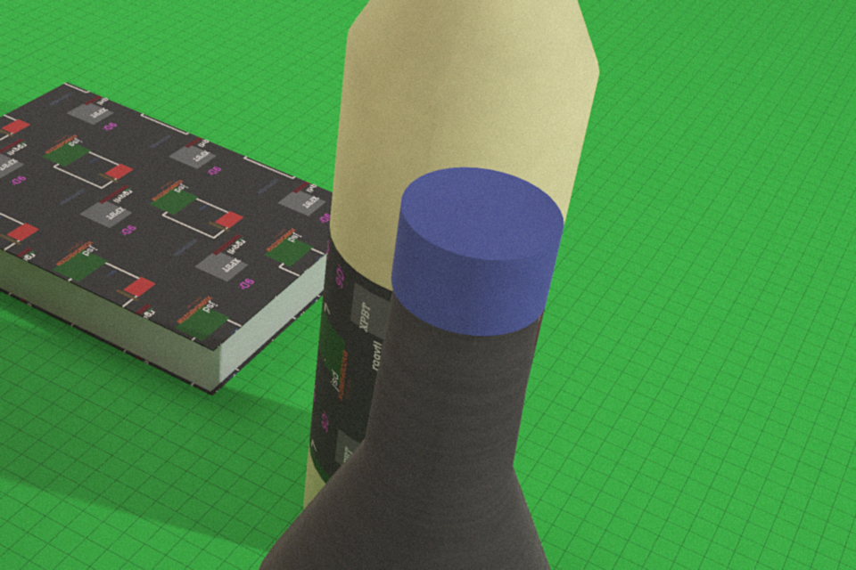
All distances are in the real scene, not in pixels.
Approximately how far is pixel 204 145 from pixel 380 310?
32.5 cm

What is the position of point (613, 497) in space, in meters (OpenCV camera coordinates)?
(0.089, 0.101, 0.594)

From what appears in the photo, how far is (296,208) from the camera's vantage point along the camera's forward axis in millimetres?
701

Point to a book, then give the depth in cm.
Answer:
[154, 235], 66.4 cm

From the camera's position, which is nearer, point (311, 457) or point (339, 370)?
point (339, 370)

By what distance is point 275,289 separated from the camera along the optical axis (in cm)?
64.0

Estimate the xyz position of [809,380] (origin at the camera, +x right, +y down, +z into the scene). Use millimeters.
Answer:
(209, 53, 684)

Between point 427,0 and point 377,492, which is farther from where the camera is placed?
point 427,0

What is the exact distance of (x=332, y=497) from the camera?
0.885 feet

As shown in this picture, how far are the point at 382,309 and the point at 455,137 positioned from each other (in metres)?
0.079

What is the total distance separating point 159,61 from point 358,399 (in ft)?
1.553

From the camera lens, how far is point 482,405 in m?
0.237

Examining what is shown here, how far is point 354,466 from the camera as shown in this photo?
0.265 m

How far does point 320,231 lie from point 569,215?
17.9 centimetres

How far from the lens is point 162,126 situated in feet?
2.473

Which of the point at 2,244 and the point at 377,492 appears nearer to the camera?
the point at 377,492

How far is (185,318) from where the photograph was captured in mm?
613

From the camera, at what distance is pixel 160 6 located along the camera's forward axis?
3.110 ft
